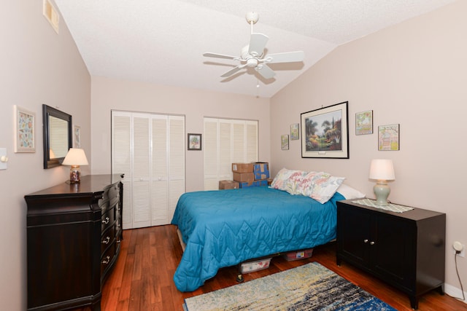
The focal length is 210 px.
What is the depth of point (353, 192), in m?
2.916
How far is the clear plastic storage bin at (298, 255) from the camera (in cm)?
270.3
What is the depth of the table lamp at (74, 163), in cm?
225.8
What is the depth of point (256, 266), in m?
2.445
